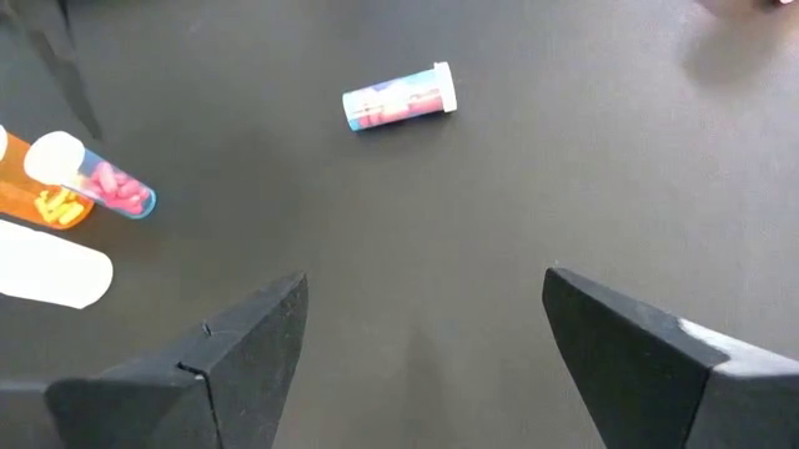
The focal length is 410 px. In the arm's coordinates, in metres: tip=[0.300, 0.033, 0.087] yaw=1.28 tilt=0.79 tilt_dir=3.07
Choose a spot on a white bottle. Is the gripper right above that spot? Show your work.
White bottle: at (56, 272)
Spot straight below the gripper: (460, 337)
Error right in the image ≈ -0.204 m
Error up in the image ≈ 0.032 m
Image right, in the arm's axes = (cos(yaw), sin(yaw)) = (cos(1.28), sin(1.28)) = (0.287, 0.958)
Image up, in the arm's axes = (-sin(yaw), cos(yaw)) = (-0.958, 0.287)
Move = error right × image right + error up × image up = -0.204 × (0.287, 0.958) + 0.032 × (-0.958, 0.287) = (-0.089, -0.186) m
Target = tip + move = (0.300, 0.033) + (-0.089, -0.186) = (0.211, -0.153) m
Distance to move = √((-0.089)² + (-0.186)²) = 0.206 m
Lined up (within 0.02 m)? 0.206 ≥ 0.02, so no
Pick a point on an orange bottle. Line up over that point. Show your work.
Orange bottle: at (45, 205)
Spot straight below the gripper: (460, 337)
Error right in the image ≈ -0.245 m
Error up in the image ≈ 0.080 m
Image right, in the arm's axes = (cos(yaw), sin(yaw)) = (cos(1.28), sin(1.28)) = (0.287, 0.958)
Image up, in the arm's axes = (-sin(yaw), cos(yaw)) = (-0.958, 0.287)
Move = error right × image right + error up × image up = -0.245 × (0.287, 0.958) + 0.080 × (-0.958, 0.287) = (-0.147, -0.212) m
Target = tip + move = (0.300, 0.033) + (-0.147, -0.212) = (0.153, -0.179) m
Distance to move = √((-0.147)² + (-0.212)²) = 0.258 m
Lined up before the move (within 0.02 m)? 0.258 ≥ 0.02, so no
